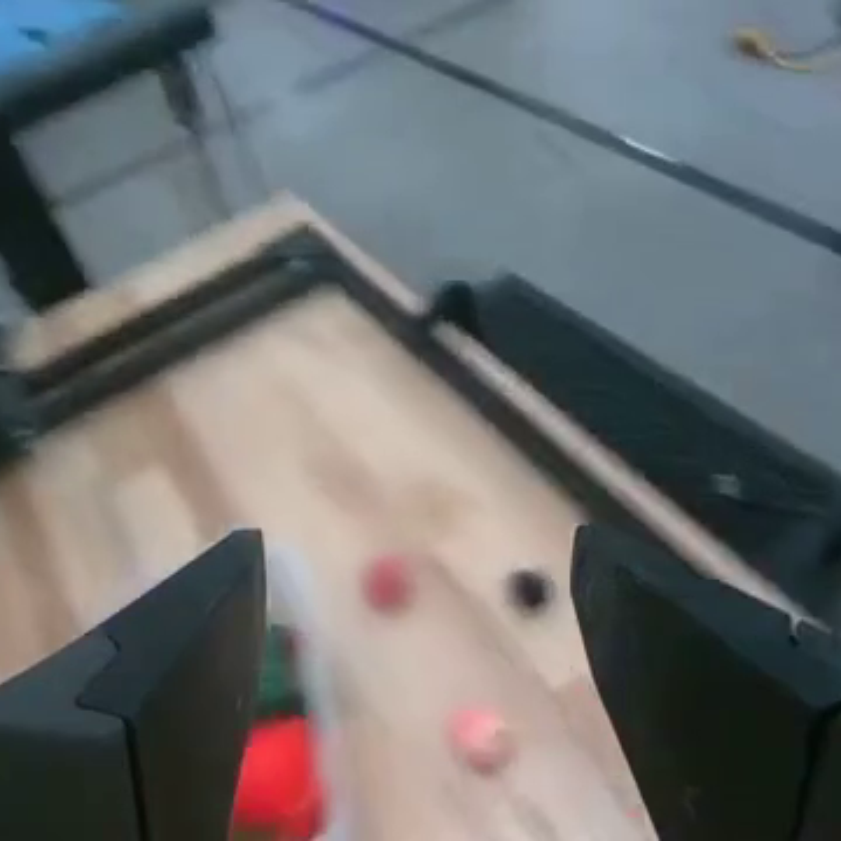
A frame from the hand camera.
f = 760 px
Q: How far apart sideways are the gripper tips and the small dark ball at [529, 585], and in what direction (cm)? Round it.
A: right: 10 cm
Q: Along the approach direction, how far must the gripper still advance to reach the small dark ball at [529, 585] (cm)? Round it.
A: 31 cm
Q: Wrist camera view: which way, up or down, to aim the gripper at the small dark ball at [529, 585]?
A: down
